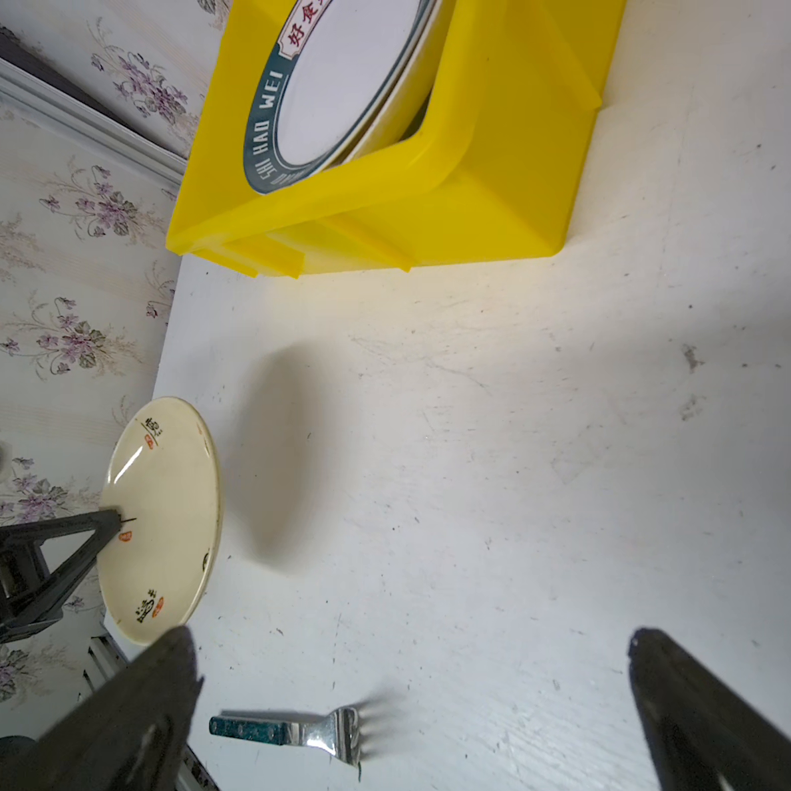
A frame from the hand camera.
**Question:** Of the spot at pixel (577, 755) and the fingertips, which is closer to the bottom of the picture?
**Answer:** the spot at pixel (577, 755)

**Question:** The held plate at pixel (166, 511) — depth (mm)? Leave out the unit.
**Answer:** 314

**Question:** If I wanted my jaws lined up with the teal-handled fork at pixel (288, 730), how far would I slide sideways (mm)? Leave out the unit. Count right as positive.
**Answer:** -73

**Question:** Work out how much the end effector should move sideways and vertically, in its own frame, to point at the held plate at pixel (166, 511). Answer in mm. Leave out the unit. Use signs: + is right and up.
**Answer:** -168, -122

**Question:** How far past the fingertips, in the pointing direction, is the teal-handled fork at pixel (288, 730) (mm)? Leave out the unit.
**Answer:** 99

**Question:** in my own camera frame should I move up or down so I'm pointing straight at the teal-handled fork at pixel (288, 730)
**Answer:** down

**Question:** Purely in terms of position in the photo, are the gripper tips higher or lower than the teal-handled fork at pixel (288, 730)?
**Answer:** higher

